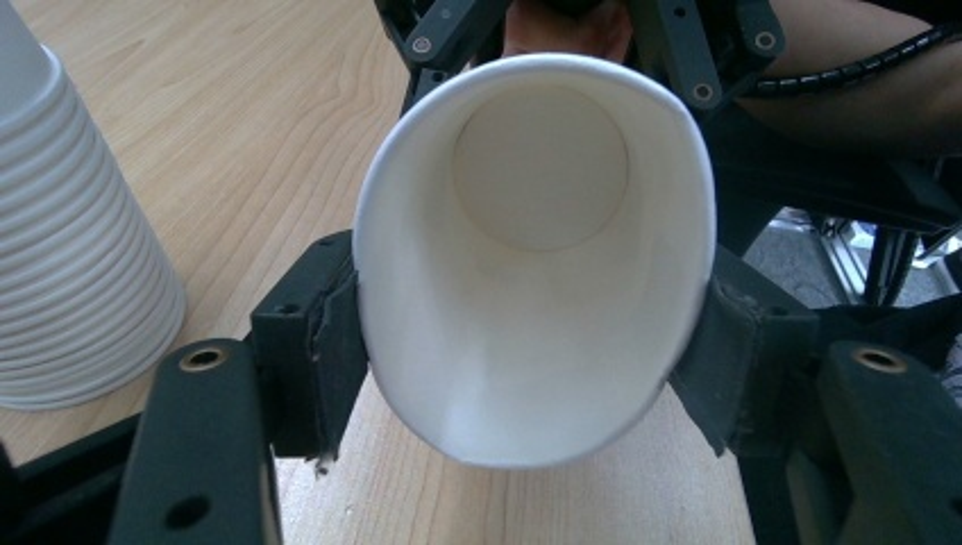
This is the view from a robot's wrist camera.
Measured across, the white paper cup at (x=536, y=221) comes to 6.3 centimeters.
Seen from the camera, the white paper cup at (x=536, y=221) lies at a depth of 13.9 centimeters.
